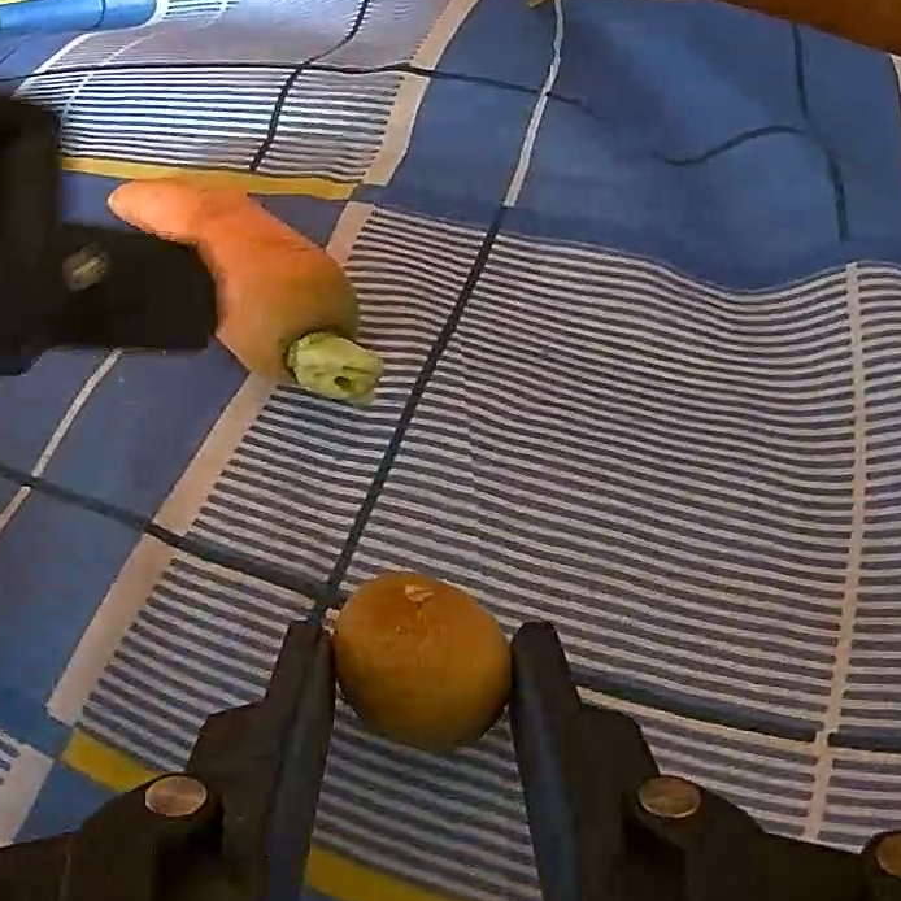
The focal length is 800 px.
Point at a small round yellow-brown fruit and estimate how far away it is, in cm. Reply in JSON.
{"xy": [425, 662], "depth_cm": 10.8}
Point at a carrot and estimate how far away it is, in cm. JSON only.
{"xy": [282, 286], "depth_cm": 16.0}
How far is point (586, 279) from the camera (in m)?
0.186
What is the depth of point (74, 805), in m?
0.120
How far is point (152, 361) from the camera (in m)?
0.185
